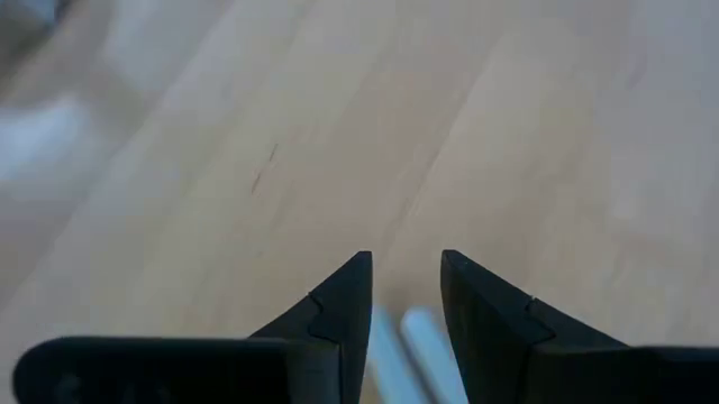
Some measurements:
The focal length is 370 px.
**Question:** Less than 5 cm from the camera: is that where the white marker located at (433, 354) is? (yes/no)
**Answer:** no

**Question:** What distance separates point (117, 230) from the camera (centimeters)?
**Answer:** Depth: 16.0 cm.

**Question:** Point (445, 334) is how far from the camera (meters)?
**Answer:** Point (445, 334) sits about 0.126 m away.

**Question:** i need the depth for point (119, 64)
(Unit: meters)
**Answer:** About 0.194 m from the camera.

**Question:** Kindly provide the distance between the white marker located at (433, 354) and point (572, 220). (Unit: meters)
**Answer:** ~0.071 m

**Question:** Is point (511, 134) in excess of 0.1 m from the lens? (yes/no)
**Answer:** yes

